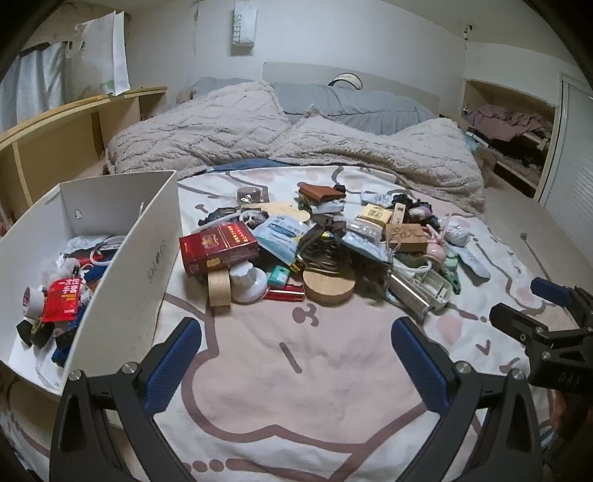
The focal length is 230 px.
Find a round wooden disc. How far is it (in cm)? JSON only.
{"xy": [328, 285], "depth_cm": 26.7}
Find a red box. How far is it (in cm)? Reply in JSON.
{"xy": [219, 247], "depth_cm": 24.3}
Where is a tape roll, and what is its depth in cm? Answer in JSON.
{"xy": [219, 291], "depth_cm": 23.6}
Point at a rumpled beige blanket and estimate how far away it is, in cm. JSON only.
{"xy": [289, 138], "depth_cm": 65.4}
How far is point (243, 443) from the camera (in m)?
0.13
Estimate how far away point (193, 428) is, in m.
0.13
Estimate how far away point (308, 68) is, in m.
0.93
